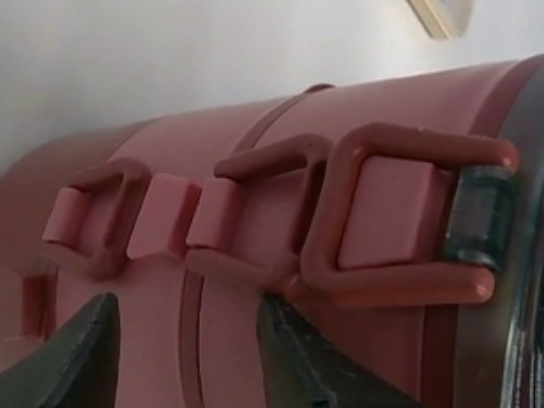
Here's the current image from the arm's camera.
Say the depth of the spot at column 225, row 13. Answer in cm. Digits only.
41.5
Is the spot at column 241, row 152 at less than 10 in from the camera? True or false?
True
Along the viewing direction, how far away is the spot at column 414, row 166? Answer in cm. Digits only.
13.6
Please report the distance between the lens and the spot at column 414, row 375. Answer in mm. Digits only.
134
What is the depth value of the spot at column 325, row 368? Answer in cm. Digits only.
10.2
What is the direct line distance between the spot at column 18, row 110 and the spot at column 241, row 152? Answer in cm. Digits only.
18.2
